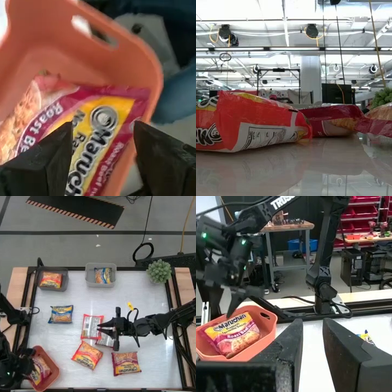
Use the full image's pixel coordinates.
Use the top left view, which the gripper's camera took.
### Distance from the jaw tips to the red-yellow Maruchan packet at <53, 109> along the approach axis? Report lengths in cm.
about 4.7cm

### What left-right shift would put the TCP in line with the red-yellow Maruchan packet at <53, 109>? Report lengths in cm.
4.0cm to the left

